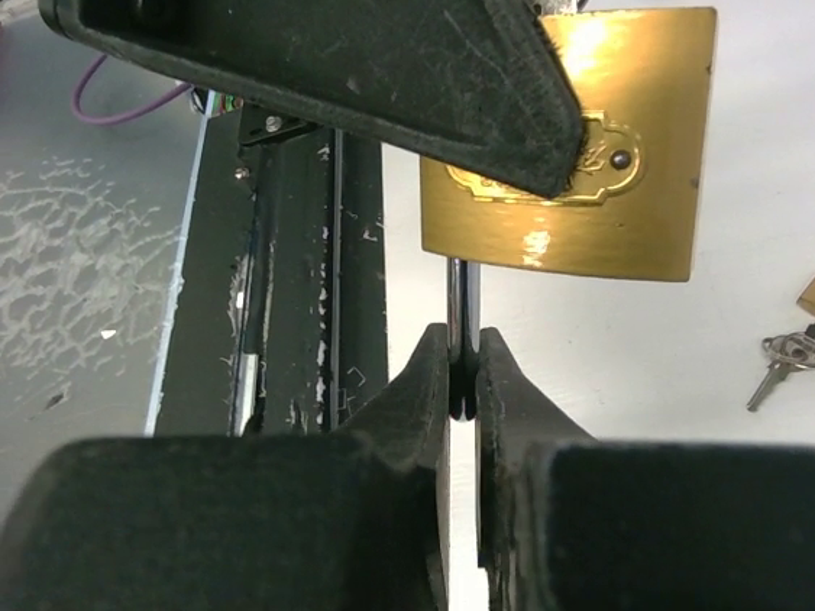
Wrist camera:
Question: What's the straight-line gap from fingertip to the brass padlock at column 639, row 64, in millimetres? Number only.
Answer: 89

